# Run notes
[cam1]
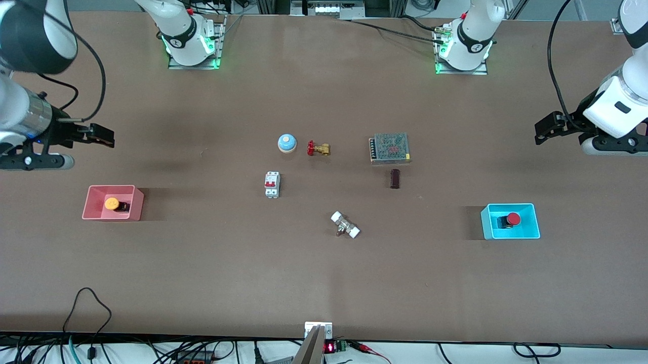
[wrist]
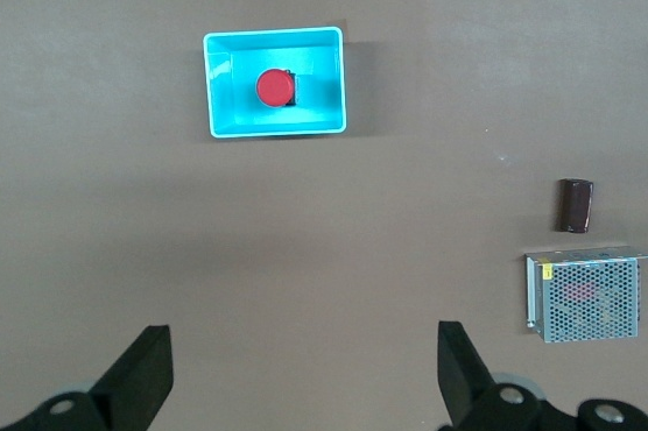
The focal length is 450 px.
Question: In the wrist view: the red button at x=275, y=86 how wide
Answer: 4.1 centimetres

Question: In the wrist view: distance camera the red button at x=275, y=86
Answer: 46.1 centimetres

